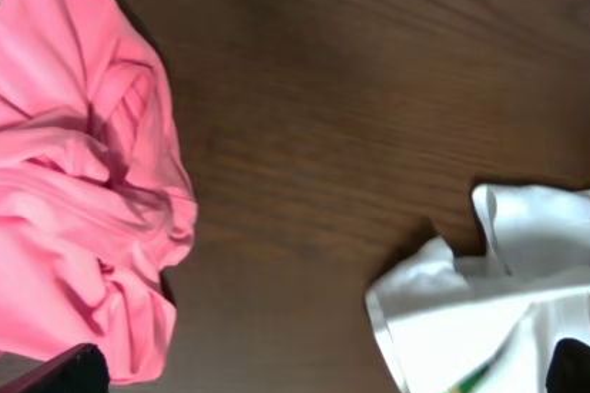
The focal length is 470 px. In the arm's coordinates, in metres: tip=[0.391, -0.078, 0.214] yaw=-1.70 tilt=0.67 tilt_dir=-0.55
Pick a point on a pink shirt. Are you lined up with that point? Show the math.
Pink shirt: at (27, 201)
Going straight down, the gripper lands at: (209, 298)
Offset right in the picture ~ -0.098 m
Offset up in the picture ~ 0.052 m
Picture right, in the arm's axes = (cos(yaw), sin(yaw)) = (cos(-1.70), sin(-1.70)) = (-0.129, -0.992)
Picture up, in the arm's axes = (-sin(yaw), cos(yaw)) = (0.992, -0.129)
Move = offset right * picture right + offset up * picture up = -0.098 * (-0.129, -0.992) + 0.052 * (0.992, -0.129) = (0.064, 0.091) m
Target = tip + move = (0.391, -0.078) + (0.064, 0.091) = (0.455, 0.013) m
Length of the move = sqrt(0.064**2 + 0.091**2) = 0.111 m
Lined up (within 0.02 m)? 0.111 >= 0.02, so no
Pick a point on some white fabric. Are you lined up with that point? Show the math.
White fabric: at (563, 281)
Going straight down, the gripper lands at: (209, 298)
Offset right in the picture ~ 0.253 m
Offset up in the picture ~ 0.014 m
Picture right, in the arm's axes = (cos(yaw), sin(yaw)) = (cos(-1.70), sin(-1.70)) = (-0.129, -0.992)
Picture up, in the arm's axes = (-sin(yaw), cos(yaw)) = (0.992, -0.129)
Move = offset right * picture right + offset up * picture up = 0.253 * (-0.129, -0.992) + 0.014 * (0.992, -0.129) = (-0.019, -0.253) m
Target = tip + move = (0.391, -0.078) + (-0.019, -0.253) = (0.372, -0.331) m
Length of the move = sqrt((-0.019)**2 + (-0.253)**2) = 0.254 m
Lined up (within 0.02 m)? 0.254 >= 0.02, so no
